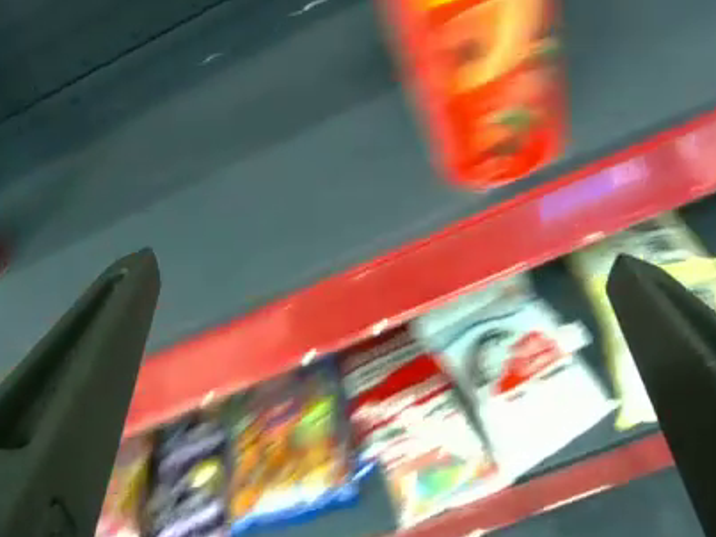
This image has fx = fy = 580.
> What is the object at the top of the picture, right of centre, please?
A red and orange can-like container.
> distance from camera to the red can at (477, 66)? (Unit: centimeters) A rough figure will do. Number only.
27
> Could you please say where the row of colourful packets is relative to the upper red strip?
The colourful packets are just below the upper red strip.
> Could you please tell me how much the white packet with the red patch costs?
Sorry, the photo doesn't show its price.
